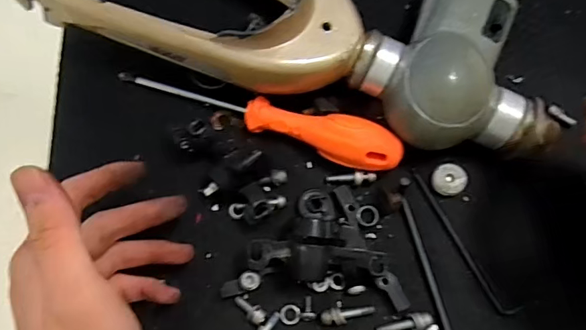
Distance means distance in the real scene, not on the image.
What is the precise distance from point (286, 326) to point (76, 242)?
154mm

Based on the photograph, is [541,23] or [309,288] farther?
[541,23]

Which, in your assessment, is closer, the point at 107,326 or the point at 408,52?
the point at 107,326

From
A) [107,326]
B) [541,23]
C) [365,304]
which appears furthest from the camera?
[541,23]

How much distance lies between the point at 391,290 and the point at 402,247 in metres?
0.03

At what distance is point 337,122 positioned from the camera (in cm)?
31.4

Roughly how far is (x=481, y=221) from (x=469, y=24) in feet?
0.43

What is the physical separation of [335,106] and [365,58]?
0.146ft

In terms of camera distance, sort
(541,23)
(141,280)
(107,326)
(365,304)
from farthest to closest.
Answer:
(541,23) → (365,304) → (141,280) → (107,326)

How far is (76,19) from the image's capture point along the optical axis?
12.29 inches

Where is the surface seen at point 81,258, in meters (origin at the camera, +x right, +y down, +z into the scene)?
(-0.086, 0.038, 0.192)

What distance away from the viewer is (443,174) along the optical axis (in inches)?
12.86

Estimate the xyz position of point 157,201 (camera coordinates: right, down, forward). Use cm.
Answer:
(-8.1, 2.2, 28.1)

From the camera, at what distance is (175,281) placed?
0.991ft

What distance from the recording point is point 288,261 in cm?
28.8

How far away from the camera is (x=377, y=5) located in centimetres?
36.8

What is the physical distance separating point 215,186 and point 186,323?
3.43 inches

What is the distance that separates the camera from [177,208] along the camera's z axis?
0.29 metres

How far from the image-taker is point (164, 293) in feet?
0.91

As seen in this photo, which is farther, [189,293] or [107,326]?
[189,293]

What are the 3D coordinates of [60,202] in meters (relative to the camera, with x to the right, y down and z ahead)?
(-0.097, 0.016, 0.195)

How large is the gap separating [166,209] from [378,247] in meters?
0.14

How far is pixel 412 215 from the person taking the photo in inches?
12.66
